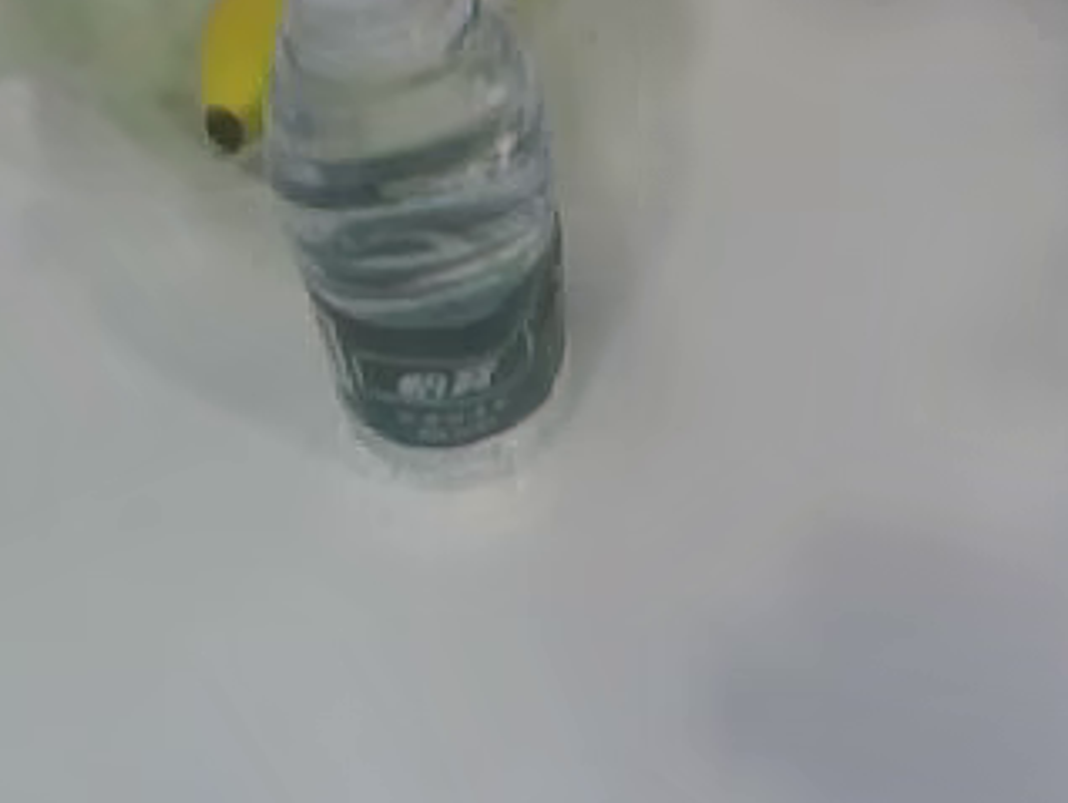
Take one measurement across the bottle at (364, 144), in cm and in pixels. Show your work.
Real size ~ 5.5 cm
Endpoints: (271, 176), (536, 88)
Apparent size = sqrt((536 - 271)**2 + (176 - 88)**2) = 279 px
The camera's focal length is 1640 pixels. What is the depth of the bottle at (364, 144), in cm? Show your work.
Depth = focal length * real size / apparent size = 1640 * 5.5 / 279 = 32.3 cm
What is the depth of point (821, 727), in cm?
38.8
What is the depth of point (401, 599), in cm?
41.6
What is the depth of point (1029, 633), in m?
0.392
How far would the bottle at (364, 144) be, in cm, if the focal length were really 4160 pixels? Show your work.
Depth = focal length * real size / apparent size = 4160 * 5.5 / 279 = 82.0 cm
